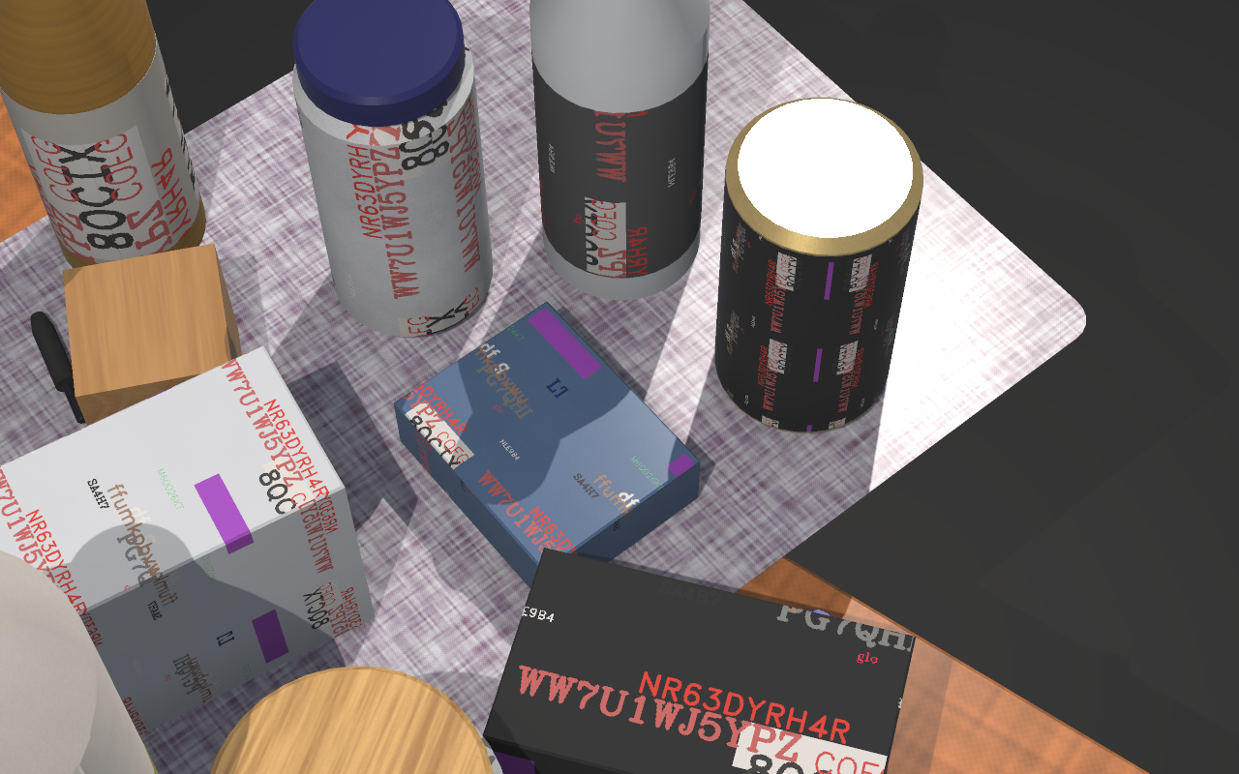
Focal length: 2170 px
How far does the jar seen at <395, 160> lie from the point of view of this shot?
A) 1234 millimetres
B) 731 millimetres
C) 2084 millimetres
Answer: B)
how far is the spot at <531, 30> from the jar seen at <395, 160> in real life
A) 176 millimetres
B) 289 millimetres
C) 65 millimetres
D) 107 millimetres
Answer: C)
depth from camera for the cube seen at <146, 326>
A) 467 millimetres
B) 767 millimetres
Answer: B)
